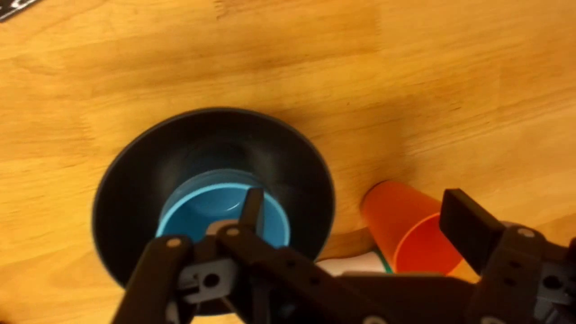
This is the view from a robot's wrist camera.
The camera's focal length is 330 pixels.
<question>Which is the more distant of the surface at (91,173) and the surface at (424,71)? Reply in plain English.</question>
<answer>The surface at (424,71) is farther.</answer>
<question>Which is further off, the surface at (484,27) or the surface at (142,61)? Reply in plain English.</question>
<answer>The farther one is the surface at (484,27).</answer>
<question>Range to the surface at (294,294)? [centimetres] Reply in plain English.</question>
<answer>That's 8.1 centimetres.</answer>
